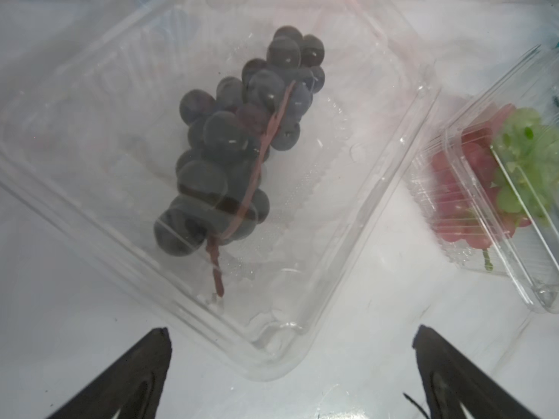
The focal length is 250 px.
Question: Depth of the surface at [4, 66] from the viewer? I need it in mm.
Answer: 131 mm

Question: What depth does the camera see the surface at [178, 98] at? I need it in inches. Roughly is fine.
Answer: 6 in

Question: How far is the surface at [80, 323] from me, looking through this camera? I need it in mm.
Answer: 129 mm

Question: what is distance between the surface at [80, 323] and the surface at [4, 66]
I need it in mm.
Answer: 125 mm

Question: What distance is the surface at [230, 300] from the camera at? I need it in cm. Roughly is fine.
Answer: 15 cm

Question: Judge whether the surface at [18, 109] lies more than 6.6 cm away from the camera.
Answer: yep

